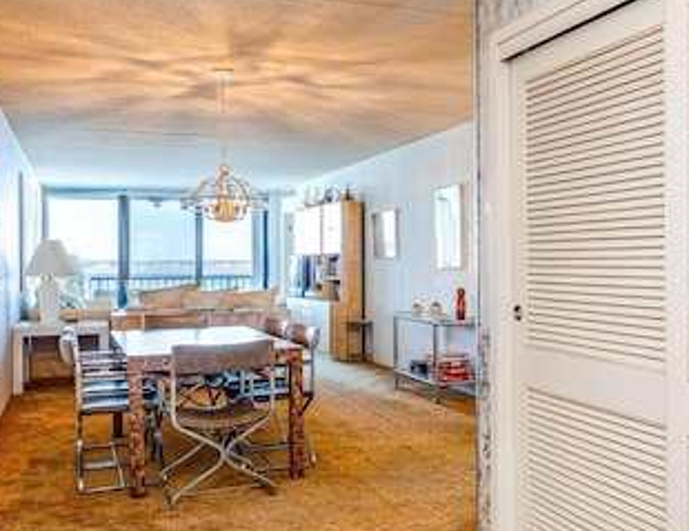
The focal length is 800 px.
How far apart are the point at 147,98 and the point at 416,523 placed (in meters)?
3.76

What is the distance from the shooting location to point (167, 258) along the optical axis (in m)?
13.3

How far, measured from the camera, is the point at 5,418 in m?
6.22

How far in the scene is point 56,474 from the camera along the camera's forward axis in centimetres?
451

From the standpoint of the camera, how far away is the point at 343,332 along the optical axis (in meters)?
9.41

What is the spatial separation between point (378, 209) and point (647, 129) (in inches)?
267

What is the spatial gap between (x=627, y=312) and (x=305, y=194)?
373 inches

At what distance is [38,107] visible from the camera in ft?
20.9

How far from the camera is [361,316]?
31.0ft

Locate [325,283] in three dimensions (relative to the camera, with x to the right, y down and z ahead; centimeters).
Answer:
(-20, 23, 984)

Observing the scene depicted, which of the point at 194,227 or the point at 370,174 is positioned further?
the point at 194,227

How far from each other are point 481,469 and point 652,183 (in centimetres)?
135

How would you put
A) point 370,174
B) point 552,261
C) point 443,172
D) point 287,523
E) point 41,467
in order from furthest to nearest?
point 370,174, point 443,172, point 41,467, point 287,523, point 552,261

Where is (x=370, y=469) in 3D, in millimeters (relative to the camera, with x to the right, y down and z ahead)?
(147, 1131, 4388)

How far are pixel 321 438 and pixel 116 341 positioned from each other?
4.59 feet

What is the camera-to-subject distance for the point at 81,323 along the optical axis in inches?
311

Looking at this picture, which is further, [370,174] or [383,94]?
[370,174]

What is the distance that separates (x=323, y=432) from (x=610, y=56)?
3650 millimetres

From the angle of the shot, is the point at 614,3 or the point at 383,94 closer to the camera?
the point at 614,3

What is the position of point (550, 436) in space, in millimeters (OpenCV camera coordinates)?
(698, 581, 2635)

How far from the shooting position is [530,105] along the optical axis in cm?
279

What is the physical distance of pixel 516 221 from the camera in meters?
2.84

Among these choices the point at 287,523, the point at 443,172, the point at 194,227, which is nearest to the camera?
the point at 287,523
